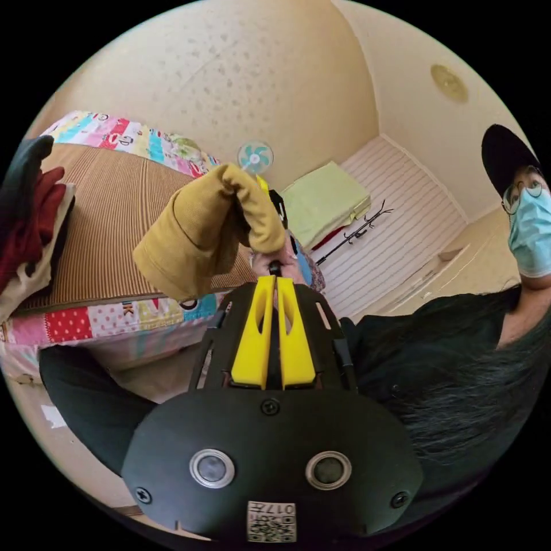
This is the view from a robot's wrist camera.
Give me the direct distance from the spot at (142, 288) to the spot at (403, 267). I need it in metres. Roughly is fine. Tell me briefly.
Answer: Around 2.8 m, point to point.
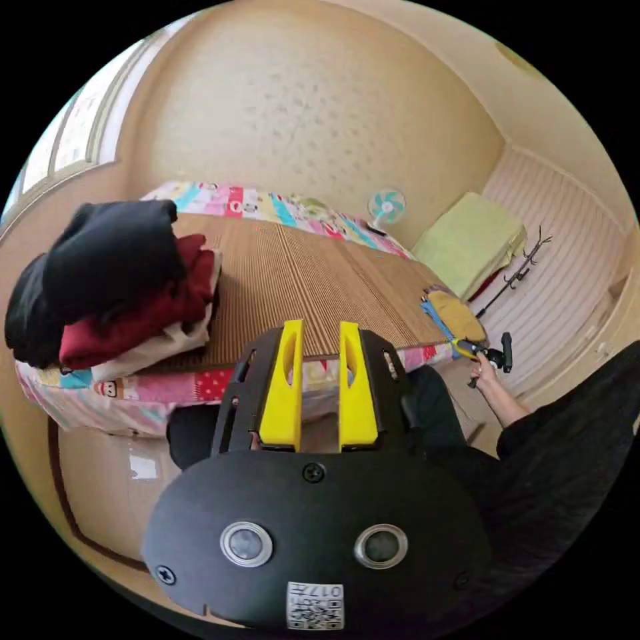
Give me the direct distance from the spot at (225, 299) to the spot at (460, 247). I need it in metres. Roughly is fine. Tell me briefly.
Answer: Around 2.4 m, point to point.
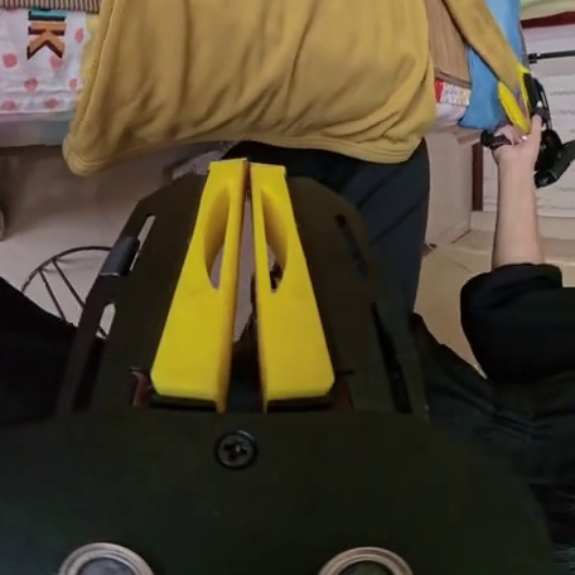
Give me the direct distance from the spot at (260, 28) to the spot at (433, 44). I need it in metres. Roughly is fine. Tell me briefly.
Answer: Around 0.4 m, point to point.
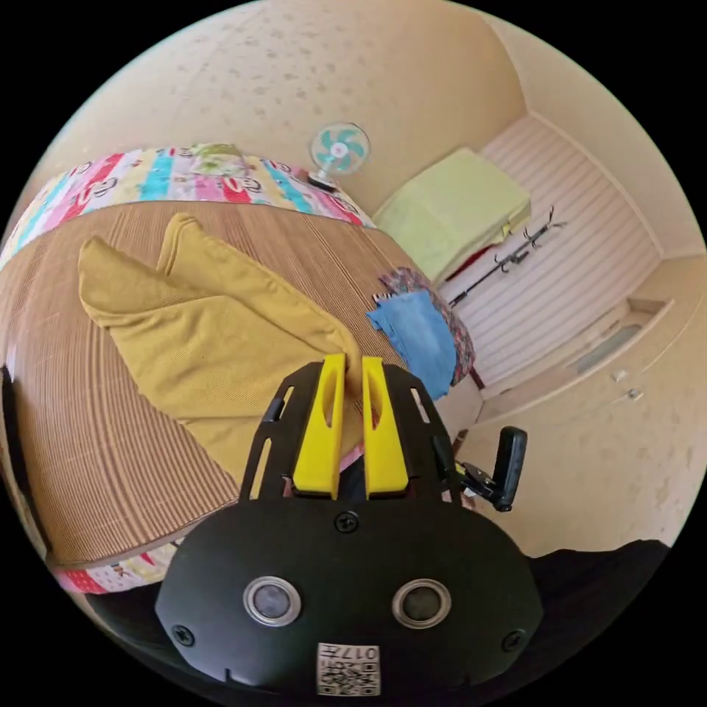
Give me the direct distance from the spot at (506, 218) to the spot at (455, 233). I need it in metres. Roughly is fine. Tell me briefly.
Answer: Around 0.5 m, point to point.
